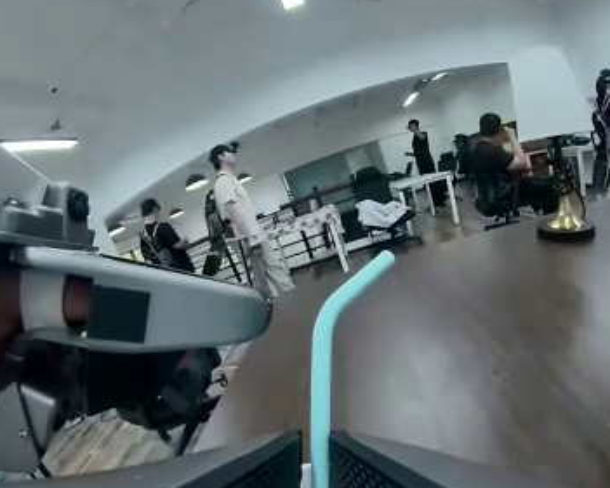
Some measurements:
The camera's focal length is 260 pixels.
[INFO] the straw at (324, 424) depth estimate: 9.1 cm
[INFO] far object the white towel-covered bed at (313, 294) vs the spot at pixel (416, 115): No white towel-covered bed in view
